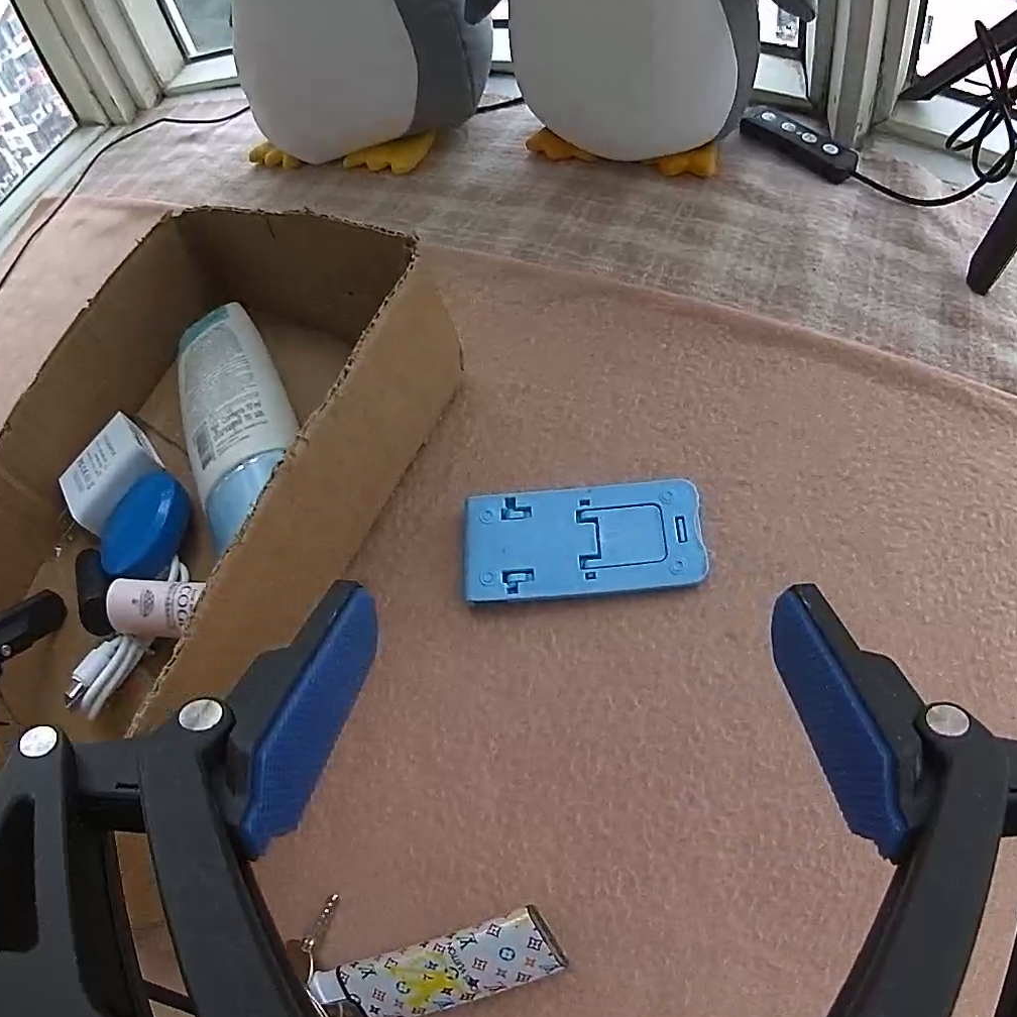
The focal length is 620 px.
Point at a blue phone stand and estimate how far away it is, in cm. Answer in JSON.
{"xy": [584, 541], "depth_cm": 19.3}
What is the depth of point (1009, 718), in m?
0.14
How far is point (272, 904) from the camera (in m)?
0.14
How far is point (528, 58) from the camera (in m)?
0.27
